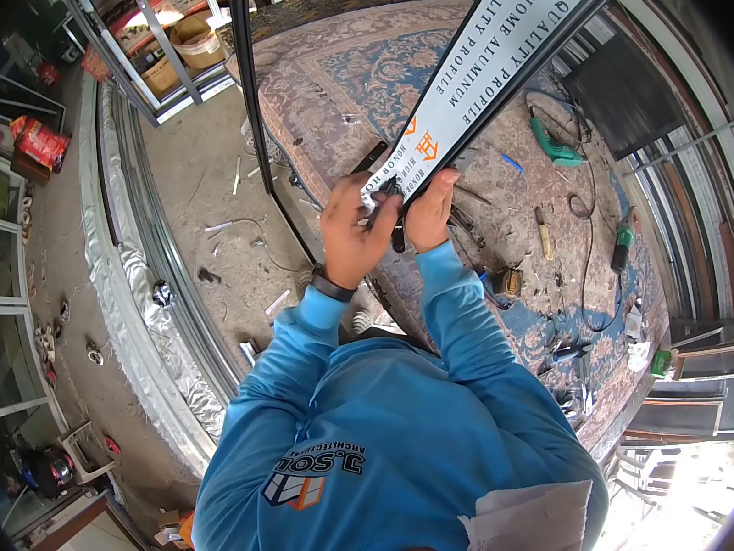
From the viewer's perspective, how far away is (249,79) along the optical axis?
0.62m

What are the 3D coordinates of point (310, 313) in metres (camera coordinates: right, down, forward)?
(-0.074, 0.049, 0.361)

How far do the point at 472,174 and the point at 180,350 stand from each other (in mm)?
1579

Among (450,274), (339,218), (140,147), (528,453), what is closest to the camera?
(528,453)

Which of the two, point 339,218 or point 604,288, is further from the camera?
point 604,288

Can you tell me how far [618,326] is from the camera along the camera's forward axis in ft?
2.45

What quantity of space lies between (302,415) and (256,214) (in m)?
1.25

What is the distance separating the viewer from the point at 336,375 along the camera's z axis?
17.42 inches

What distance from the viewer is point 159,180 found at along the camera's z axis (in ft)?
4.45

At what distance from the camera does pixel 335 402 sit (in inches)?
14.99

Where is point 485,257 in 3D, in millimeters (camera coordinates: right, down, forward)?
(313, -49, 701)

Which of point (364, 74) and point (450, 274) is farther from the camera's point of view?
point (364, 74)

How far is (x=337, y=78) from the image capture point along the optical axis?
72.0 centimetres

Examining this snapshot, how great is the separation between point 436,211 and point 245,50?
681 mm

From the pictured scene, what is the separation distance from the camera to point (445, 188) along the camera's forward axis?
291 mm

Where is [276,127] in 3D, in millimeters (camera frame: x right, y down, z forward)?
(-253, -422, 691)

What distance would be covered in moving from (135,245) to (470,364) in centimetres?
179.3

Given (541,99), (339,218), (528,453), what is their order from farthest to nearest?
(541,99) → (339,218) → (528,453)

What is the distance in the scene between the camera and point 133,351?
1.20 m

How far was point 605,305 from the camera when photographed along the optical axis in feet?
2.49

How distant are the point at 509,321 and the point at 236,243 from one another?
1.31 metres

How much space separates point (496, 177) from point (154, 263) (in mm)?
1737

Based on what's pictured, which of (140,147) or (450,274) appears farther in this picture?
(140,147)
